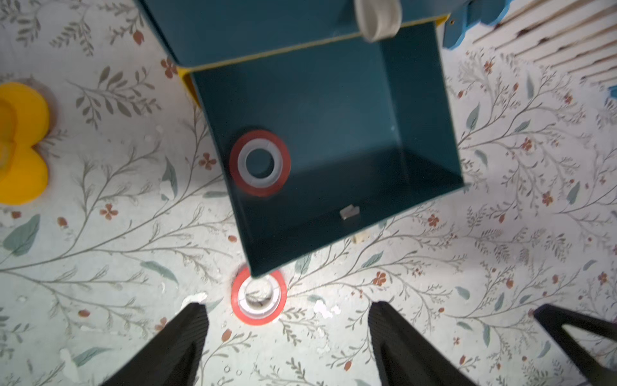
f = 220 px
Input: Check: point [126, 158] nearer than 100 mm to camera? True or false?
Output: False.
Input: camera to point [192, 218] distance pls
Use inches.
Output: About 7.6 in from the camera.
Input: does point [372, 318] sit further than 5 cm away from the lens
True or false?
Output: True.
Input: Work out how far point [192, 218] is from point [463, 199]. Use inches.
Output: roughly 11.7 in
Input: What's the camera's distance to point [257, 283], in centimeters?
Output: 20.2 cm from the camera.
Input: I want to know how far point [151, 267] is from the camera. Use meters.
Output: I'd say 0.186 m.
